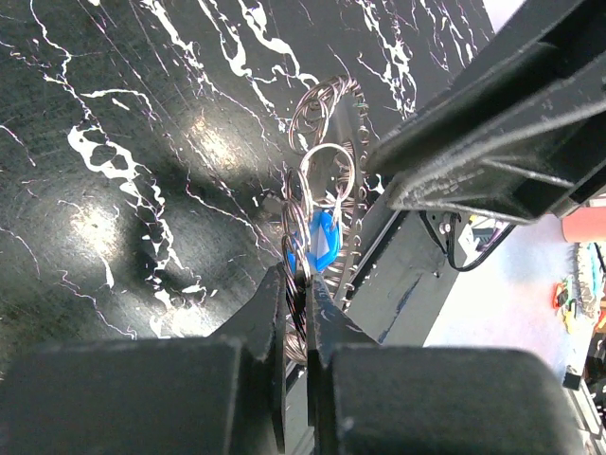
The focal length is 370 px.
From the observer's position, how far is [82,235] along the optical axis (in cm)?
22.0

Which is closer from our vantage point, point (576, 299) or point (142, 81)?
point (142, 81)

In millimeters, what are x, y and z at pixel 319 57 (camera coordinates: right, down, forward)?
(14, -160, 340)

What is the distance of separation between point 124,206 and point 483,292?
0.460 metres

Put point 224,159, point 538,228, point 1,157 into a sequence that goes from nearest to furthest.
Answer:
point 1,157, point 224,159, point 538,228

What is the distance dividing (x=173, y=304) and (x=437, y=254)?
12.14 inches

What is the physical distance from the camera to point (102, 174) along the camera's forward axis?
228mm

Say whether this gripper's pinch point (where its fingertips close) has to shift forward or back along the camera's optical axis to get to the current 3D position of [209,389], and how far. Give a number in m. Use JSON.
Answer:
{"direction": "back", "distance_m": 0.108}

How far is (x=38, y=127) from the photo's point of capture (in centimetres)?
20.8

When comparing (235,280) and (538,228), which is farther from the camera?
(538,228)

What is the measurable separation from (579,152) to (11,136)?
0.277 meters

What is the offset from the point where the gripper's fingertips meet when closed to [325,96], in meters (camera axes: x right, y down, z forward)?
(0.010, -0.074, 0.000)

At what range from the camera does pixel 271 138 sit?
304 millimetres

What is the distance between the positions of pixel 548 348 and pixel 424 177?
2.192ft

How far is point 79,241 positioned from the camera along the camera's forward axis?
8.61 inches

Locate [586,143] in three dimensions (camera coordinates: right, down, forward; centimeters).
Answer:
(11.0, -3.4, 14.2)

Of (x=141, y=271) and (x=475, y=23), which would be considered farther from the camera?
(x=475, y=23)

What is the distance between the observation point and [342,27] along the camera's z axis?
0.360 metres

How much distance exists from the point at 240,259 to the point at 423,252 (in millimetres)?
230

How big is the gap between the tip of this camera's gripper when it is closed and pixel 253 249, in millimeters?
146

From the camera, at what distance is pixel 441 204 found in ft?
0.454

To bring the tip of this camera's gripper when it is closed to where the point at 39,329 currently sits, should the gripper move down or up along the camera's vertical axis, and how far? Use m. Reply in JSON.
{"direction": "down", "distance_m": 0.036}

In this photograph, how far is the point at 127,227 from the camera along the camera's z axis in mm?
235

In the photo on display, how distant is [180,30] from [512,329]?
577 millimetres

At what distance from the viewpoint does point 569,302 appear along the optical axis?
26.84 inches

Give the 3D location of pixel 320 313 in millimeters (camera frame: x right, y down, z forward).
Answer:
(4, 22, 98)

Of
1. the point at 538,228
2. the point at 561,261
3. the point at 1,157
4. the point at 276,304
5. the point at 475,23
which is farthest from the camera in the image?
the point at 561,261
